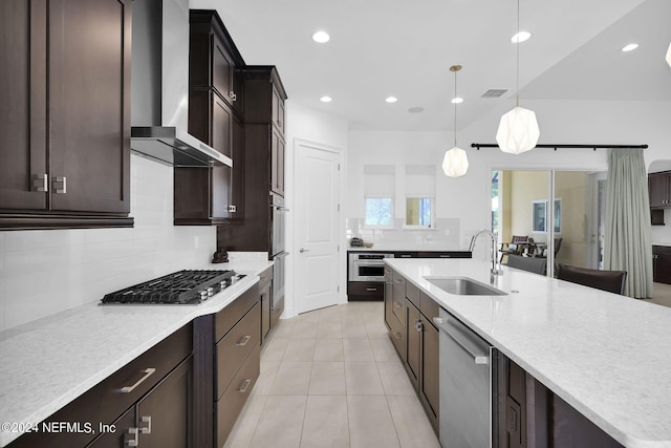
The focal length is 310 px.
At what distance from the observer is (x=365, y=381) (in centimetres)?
255

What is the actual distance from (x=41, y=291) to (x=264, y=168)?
2195 mm

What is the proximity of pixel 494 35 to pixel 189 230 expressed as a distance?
124 inches

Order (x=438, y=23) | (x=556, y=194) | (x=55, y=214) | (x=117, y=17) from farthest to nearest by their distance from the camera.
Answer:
(x=556, y=194) > (x=438, y=23) > (x=117, y=17) > (x=55, y=214)

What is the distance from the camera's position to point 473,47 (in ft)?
9.77

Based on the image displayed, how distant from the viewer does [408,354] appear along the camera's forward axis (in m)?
2.46

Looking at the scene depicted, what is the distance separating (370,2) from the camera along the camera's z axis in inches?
92.7

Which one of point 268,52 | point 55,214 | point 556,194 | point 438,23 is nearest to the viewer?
point 55,214

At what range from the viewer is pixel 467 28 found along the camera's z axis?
2678 mm

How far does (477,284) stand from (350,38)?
236 cm

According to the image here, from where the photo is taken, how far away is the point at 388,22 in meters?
2.60

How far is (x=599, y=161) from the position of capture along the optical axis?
566cm

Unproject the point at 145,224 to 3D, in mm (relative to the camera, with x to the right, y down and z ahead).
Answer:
(-1230, 0, 2023)

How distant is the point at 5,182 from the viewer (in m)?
0.81

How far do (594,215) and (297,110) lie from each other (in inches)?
225

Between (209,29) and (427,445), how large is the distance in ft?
10.7

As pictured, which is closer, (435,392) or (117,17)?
(117,17)

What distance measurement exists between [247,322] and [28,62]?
1754 mm

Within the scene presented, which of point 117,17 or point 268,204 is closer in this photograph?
point 117,17

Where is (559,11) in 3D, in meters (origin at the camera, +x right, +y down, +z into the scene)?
(1.73, -1.65, 2.42)

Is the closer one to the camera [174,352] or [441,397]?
[174,352]

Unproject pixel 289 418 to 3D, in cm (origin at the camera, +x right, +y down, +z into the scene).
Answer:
(-30, 128, 206)

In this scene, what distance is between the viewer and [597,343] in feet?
3.46
